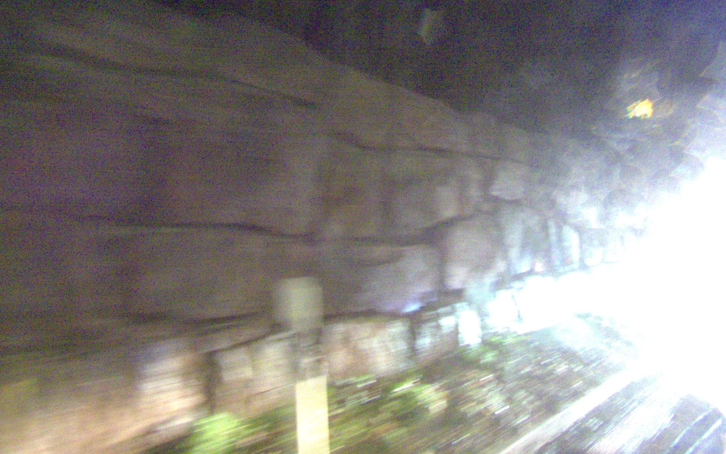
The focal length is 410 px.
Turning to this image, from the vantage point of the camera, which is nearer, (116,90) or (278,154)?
(116,90)

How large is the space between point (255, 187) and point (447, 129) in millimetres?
2041

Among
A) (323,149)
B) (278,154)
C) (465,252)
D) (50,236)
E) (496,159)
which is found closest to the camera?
(50,236)

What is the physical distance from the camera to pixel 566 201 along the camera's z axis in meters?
5.49

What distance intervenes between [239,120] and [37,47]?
1000 mm

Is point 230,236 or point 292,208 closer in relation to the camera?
point 230,236

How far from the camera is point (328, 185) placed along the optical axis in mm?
3076

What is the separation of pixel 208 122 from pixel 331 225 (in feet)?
3.57

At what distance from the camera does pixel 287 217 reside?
2.80 m

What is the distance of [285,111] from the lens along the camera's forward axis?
2712mm

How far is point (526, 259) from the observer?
4.83 m

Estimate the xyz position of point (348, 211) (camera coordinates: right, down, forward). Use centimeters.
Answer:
(-11, -12, 318)

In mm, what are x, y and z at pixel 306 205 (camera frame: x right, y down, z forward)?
(-392, -144, 2898)

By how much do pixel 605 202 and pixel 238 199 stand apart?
20.0 ft

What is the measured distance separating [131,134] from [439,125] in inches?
101

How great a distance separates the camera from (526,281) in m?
4.81

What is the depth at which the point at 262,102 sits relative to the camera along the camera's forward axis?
2672 mm

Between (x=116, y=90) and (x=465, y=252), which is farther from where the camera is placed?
(x=465, y=252)

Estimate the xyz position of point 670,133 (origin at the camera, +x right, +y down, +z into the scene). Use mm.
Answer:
(17574, -5147, 23473)

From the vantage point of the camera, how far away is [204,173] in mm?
2465

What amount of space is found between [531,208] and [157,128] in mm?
4263

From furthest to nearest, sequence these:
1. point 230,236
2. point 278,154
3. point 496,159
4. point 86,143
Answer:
point 496,159 > point 278,154 > point 230,236 > point 86,143

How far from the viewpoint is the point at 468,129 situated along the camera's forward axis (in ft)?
13.6
